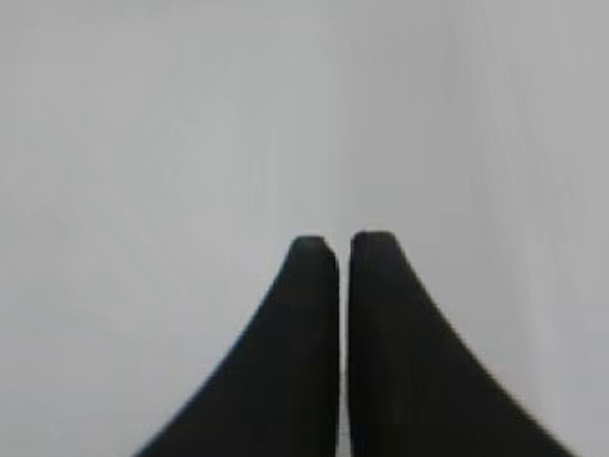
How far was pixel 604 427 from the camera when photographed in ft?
1.11

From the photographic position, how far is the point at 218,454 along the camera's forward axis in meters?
0.07

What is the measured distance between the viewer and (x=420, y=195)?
1.291 ft

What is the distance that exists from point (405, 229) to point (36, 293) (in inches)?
6.12

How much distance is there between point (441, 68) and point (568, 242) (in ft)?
0.34

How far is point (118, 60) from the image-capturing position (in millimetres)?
450

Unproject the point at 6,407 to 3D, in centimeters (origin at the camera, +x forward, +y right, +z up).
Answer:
(37.4, -11.4, -6.8)

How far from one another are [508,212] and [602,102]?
72mm

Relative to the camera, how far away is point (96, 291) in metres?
0.39

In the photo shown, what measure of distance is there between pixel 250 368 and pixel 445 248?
29.8cm

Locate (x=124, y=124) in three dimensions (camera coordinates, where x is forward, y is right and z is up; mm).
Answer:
(431, -84, 49)

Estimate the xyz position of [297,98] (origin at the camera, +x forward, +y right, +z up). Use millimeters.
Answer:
(426, -4, 61)

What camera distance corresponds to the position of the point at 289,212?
0.40 meters

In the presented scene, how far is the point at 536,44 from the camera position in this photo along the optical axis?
0.42 m

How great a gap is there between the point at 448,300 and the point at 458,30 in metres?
0.14

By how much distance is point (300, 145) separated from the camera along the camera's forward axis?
0.41 meters

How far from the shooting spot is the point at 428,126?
40.9cm

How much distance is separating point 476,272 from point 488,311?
0.02 meters
